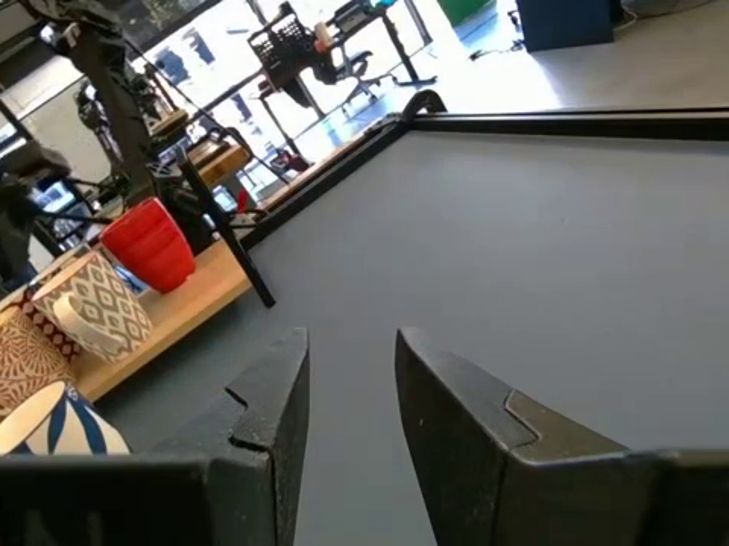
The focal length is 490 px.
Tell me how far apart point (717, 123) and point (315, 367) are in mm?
327

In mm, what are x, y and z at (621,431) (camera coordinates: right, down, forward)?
(116, 72, 234)

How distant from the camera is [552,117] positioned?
480mm

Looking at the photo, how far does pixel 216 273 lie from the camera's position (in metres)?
0.553

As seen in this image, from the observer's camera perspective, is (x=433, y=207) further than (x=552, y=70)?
No

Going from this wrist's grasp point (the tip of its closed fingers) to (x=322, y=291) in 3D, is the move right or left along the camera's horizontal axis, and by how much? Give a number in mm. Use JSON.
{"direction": "left", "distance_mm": 39}

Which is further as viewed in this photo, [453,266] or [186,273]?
[186,273]

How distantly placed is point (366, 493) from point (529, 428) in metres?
0.222

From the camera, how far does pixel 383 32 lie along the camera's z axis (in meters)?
3.000

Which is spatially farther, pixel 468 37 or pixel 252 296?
pixel 468 37

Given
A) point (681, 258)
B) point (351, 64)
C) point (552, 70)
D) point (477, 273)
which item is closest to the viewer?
point (681, 258)

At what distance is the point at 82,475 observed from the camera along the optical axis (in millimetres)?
32

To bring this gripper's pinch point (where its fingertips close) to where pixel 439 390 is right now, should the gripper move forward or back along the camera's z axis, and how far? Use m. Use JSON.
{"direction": "back", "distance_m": 0.028}

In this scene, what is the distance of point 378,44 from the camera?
9.853ft

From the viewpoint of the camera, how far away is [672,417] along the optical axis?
22.9cm

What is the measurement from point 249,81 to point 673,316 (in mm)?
2902

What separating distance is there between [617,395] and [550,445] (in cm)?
21.4

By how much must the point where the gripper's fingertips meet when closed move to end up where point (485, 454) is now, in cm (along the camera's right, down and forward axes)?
(1.5, 0.5, -4.3)

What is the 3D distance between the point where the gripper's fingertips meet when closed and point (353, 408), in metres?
0.218

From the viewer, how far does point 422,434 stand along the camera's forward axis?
0.089 meters

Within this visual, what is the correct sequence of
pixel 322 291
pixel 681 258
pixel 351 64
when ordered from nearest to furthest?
pixel 681 258 < pixel 322 291 < pixel 351 64

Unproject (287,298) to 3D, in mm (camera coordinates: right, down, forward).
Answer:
(-74, 24, 466)

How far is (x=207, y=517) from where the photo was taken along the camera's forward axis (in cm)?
3.3

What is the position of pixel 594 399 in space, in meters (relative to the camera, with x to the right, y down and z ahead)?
(0.112, 0.062, 0.251)

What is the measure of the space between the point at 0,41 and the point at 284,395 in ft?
2.268

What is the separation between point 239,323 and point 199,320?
0.058 metres

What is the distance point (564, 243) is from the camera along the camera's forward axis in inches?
13.68
